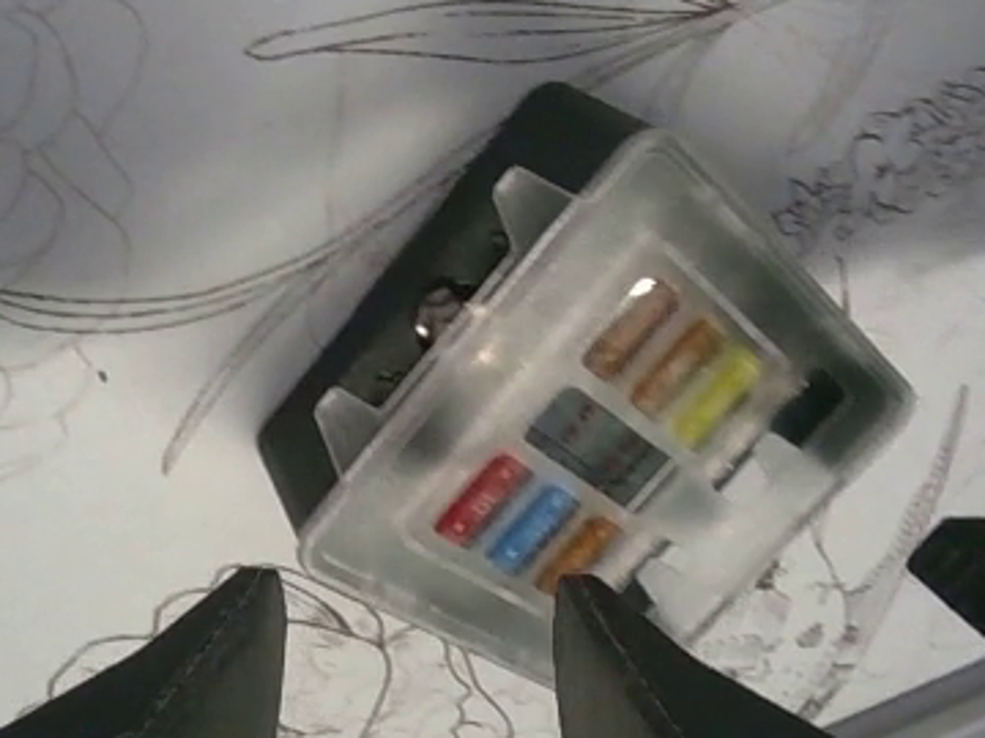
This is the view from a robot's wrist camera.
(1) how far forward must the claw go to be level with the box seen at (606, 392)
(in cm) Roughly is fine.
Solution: 4 centimeters
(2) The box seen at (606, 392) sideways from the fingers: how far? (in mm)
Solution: right: 34 millimeters
